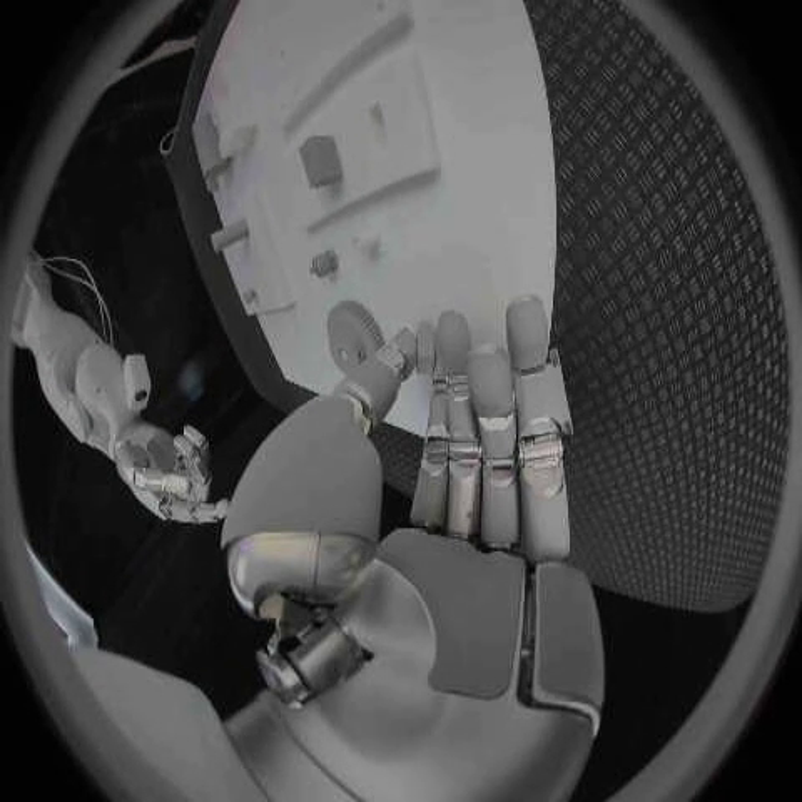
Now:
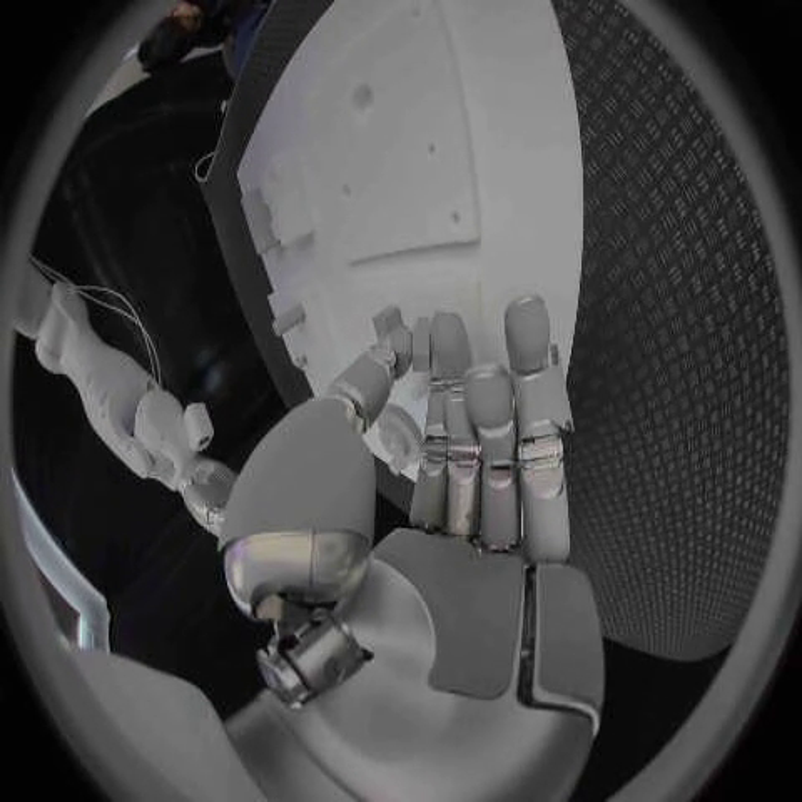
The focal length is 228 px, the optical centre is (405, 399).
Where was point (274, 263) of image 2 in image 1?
[223, 192]
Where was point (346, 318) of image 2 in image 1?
[284, 205]
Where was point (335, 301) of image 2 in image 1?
[274, 194]
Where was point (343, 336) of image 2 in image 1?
[283, 234]
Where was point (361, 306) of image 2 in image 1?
[297, 177]
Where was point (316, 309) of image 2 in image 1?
[259, 218]
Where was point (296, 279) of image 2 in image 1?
[242, 197]
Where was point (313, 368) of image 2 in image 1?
[262, 303]
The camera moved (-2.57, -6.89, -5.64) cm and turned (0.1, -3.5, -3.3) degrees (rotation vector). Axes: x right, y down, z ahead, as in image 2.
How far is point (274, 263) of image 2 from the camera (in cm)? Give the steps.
In image 1: (223, 192)
Lens distortion: too large to triangulate
Depth ≈ 25.9 cm
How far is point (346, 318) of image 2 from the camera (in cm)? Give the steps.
In image 1: (284, 205)
Lens distortion: too large to triangulate
Depth ≈ 20.6 cm
